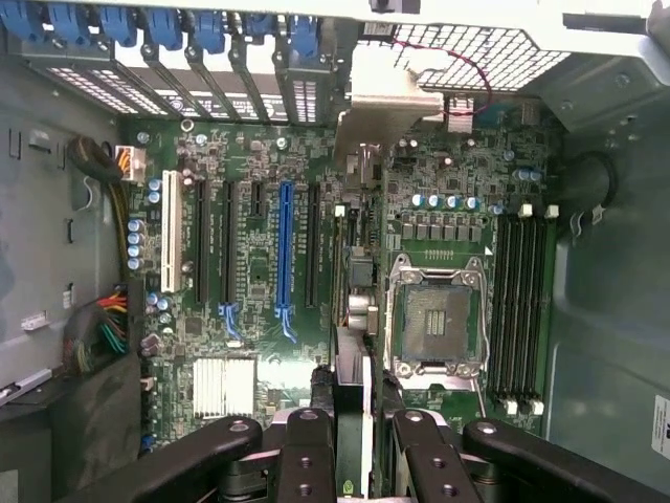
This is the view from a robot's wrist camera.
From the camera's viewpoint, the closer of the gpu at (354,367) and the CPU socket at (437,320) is the gpu.
